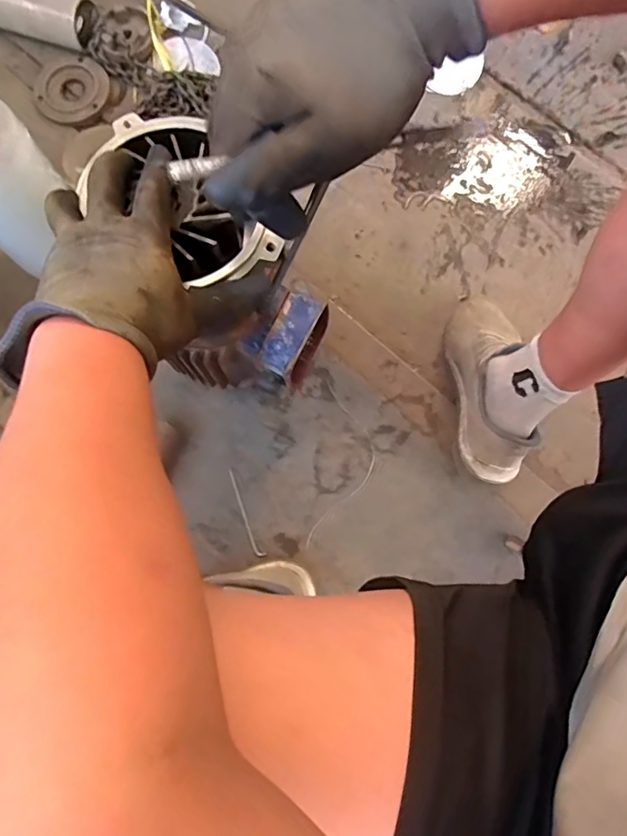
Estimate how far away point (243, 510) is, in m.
0.792
